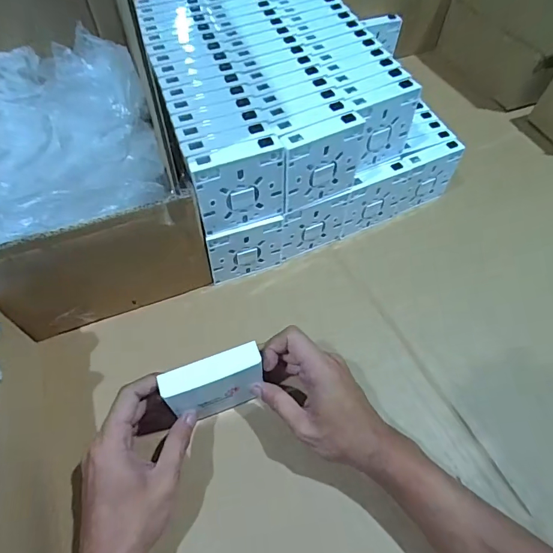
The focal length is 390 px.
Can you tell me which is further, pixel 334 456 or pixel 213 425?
pixel 213 425

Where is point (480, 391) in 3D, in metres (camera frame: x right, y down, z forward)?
(0.212, 0.120, 0.408)

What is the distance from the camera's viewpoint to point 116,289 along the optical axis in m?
0.41

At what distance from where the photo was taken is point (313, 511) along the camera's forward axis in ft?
1.14

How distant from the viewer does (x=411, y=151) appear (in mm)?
485

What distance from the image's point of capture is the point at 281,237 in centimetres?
45.1

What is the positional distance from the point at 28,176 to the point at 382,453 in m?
0.38

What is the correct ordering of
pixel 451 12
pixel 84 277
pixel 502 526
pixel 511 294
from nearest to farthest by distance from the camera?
pixel 502 526 → pixel 84 277 → pixel 511 294 → pixel 451 12

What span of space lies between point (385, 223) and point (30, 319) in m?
0.44

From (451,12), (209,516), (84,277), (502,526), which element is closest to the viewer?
(502,526)

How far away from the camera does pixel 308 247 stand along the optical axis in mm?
496

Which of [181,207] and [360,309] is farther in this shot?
[360,309]

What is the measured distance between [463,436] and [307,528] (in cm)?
17.6

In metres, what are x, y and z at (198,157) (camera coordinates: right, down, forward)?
(-0.068, -0.104, 0.342)

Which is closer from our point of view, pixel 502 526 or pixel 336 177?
pixel 502 526

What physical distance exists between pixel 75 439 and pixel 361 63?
1.593 ft

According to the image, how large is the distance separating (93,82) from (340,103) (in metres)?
0.28

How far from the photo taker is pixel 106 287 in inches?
15.93

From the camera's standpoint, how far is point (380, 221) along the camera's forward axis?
53.5 centimetres

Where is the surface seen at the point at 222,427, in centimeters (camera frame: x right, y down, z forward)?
(-5.3, 14.8, 38.2)

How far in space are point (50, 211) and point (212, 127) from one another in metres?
0.16

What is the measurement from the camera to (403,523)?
1.116ft

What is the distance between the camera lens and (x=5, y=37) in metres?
0.45
